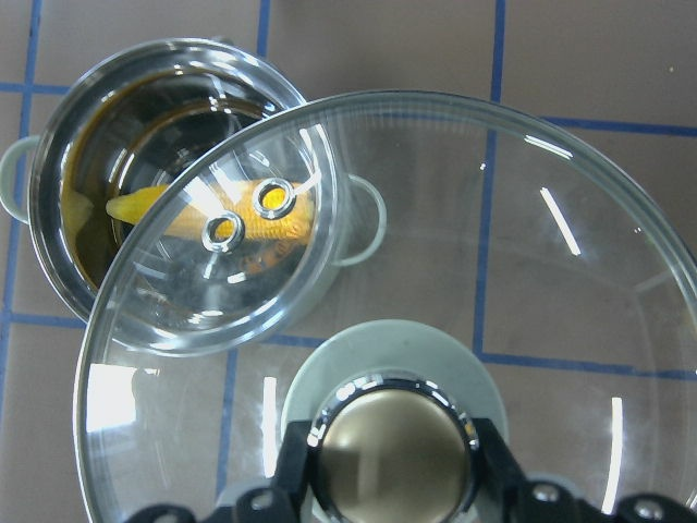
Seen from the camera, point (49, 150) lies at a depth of 0.39m.
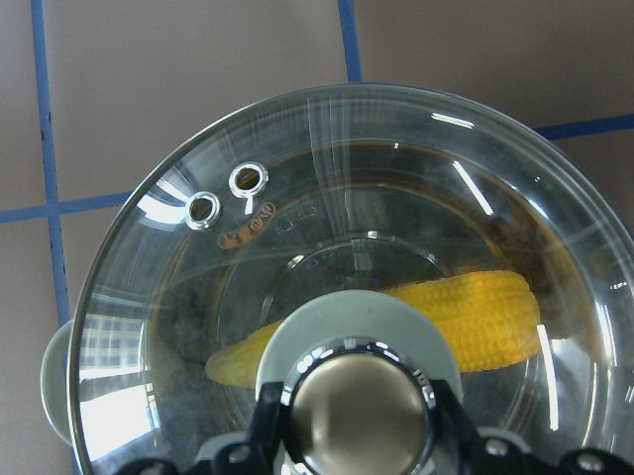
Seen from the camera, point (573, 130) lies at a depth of 0.31m.
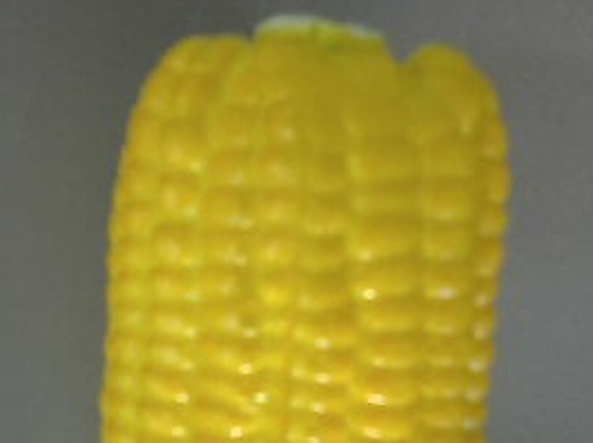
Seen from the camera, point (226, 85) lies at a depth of 0.14m.
